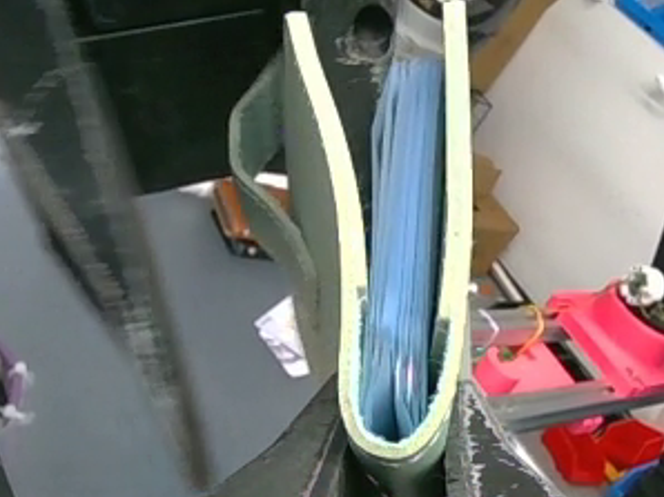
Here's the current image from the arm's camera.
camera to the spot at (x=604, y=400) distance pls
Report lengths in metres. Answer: 0.916 metres
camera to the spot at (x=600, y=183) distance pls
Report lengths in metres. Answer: 2.804 metres
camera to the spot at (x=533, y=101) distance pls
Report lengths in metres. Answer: 2.981 metres
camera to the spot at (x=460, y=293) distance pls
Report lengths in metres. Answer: 0.111 metres
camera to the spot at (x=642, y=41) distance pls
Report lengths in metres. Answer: 2.702 metres
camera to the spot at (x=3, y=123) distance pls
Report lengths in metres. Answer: 0.156 metres
